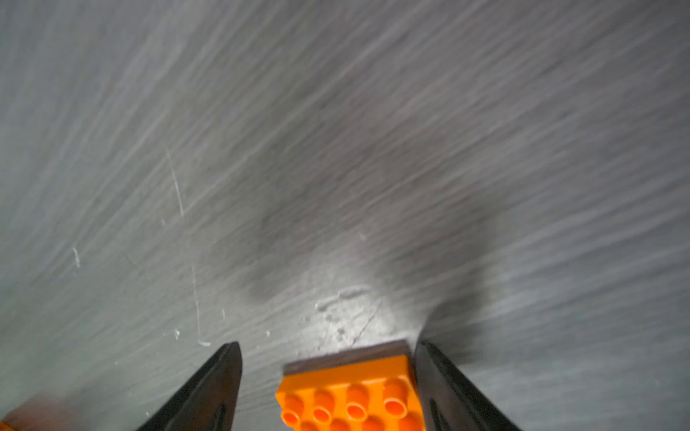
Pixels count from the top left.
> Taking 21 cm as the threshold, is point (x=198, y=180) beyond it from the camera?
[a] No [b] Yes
a
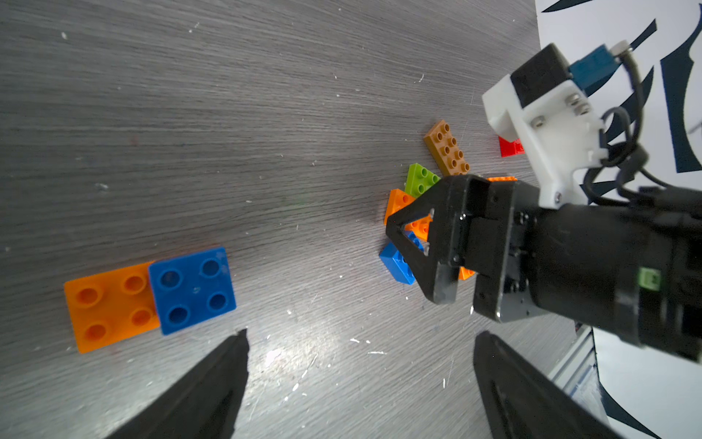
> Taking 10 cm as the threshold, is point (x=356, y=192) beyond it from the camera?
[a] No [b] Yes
b
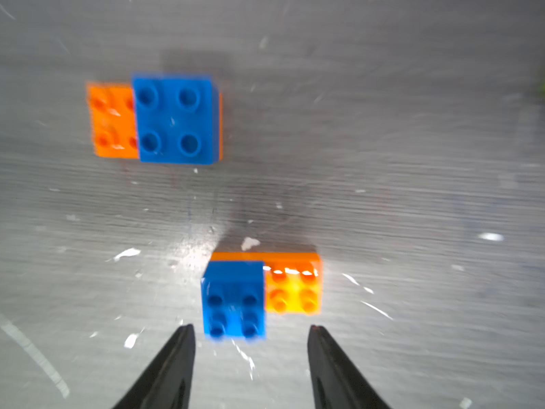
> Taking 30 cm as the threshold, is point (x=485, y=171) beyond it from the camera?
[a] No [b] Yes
a
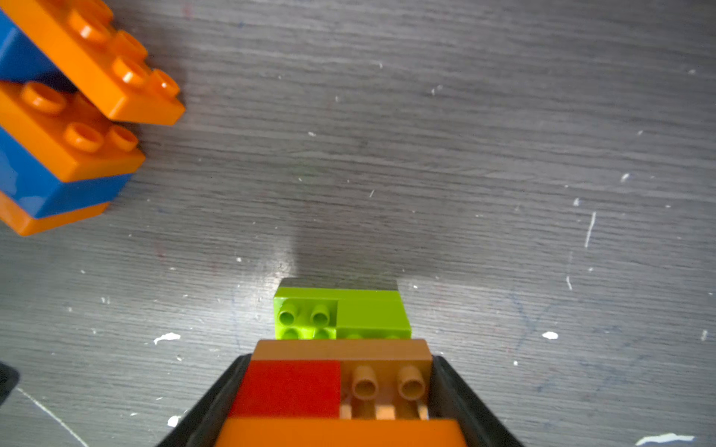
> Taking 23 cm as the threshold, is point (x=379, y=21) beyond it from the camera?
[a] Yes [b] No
b
